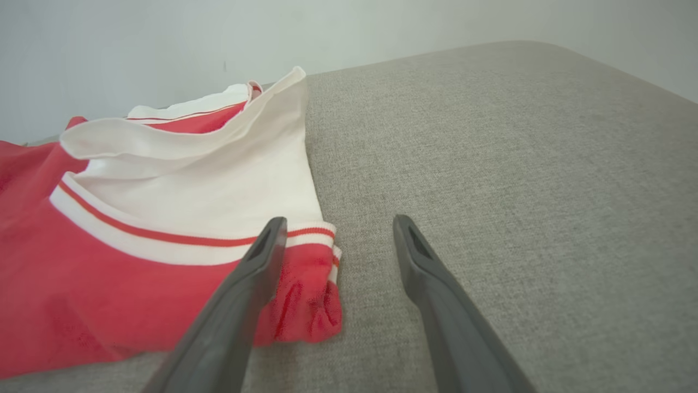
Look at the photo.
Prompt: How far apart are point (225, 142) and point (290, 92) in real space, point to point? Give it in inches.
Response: 1.8 inches.

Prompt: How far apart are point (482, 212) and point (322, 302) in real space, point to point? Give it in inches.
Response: 3.5 inches.

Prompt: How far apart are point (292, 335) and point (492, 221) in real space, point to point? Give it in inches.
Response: 4.0 inches.

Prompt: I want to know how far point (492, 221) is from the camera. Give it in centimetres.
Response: 12.6 centimetres.

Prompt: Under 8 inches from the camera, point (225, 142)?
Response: Yes.

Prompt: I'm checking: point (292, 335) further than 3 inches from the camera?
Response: Yes.

